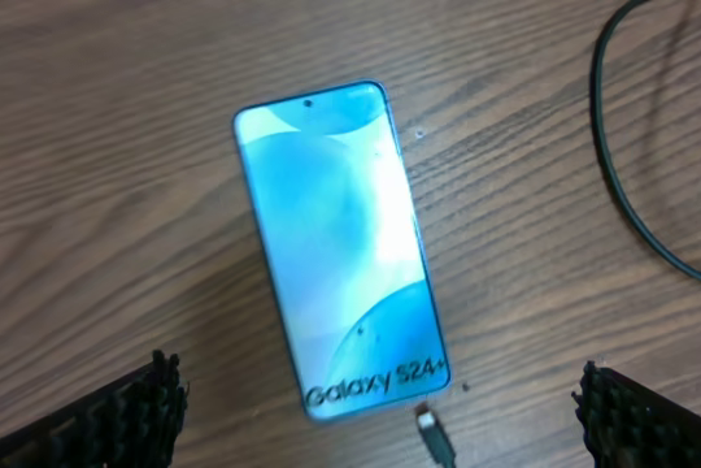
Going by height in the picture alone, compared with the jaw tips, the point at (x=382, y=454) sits lower.
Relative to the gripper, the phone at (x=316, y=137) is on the left.
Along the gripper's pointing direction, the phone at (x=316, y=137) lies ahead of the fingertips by 13.1 cm.
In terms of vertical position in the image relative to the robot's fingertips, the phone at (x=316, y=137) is further up.
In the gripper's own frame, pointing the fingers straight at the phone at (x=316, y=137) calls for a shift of 3.3 cm left and 2.5 cm up.
